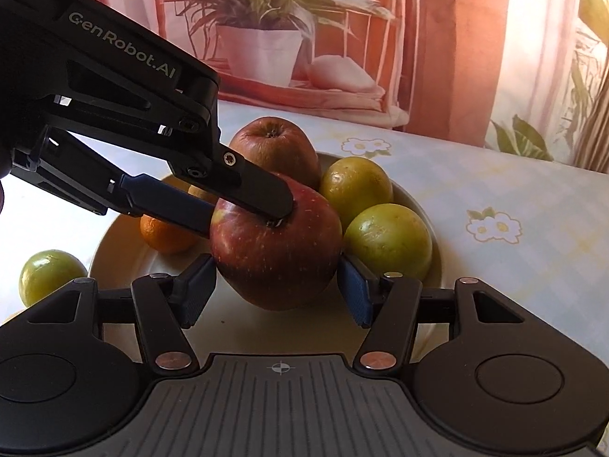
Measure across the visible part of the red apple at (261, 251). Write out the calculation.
Actual size ~ 5.0 cm
Opposite edges: (219, 271), (338, 216)
Apparent size = sqrt((338 - 219)**2 + (271 - 216)**2) = 131 px
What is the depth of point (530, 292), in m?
0.16
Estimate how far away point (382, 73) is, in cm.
41.0
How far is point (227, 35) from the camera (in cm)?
48.3
